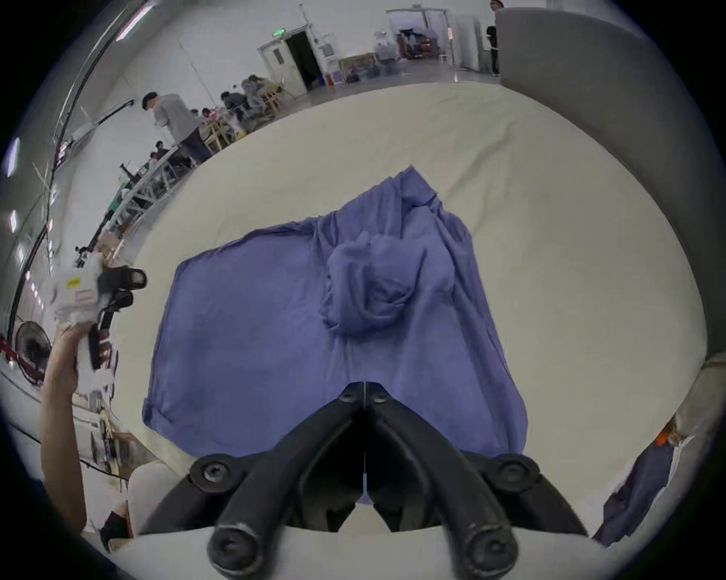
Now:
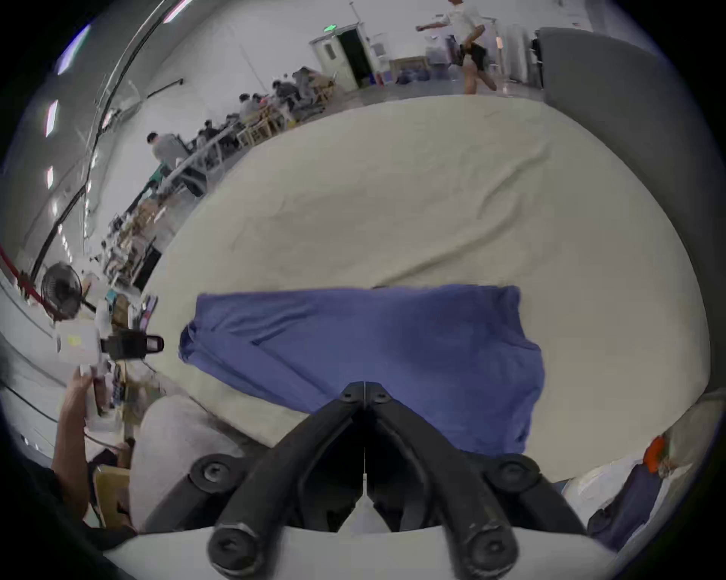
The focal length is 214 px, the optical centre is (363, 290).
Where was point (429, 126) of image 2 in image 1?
[376, 118]
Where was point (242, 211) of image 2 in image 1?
[182, 243]
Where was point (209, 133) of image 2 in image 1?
[160, 154]
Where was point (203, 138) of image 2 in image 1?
[154, 160]
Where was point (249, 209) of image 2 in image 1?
[188, 239]
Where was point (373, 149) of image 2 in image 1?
[314, 152]
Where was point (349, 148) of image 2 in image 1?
[288, 155]
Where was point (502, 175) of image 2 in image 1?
[465, 162]
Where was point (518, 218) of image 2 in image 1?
[492, 215]
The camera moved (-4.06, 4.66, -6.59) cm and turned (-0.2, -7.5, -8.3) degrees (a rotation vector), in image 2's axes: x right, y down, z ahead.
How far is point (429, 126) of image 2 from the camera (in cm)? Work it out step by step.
Same point in image 1: (376, 118)
Lens distortion: too large to triangulate
Depth ≈ 55.6 cm
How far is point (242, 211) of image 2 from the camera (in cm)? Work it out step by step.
Same point in image 1: (182, 243)
Lens distortion: too large to triangulate
Depth ≈ 59.4 cm
